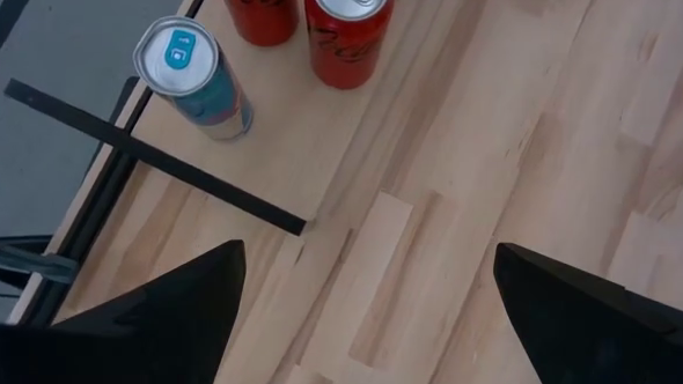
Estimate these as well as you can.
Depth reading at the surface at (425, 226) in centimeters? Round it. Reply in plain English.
The picture puts the surface at (425, 226) at a depth of 41 centimeters.
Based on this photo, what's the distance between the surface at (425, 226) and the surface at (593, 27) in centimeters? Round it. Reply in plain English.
As the crow flies, the surface at (425, 226) to the surface at (593, 27) is 31 centimeters.
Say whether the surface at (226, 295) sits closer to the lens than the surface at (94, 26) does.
yep
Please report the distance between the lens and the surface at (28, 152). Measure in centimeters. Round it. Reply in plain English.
From the lens, the surface at (28, 152) is about 123 centimeters away.
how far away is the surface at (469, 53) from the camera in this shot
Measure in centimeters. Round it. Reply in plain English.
The picture puts the surface at (469, 53) at a depth of 43 centimeters.
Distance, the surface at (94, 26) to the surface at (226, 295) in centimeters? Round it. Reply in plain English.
Between the surface at (94, 26) and the surface at (226, 295), the distance is 155 centimeters.
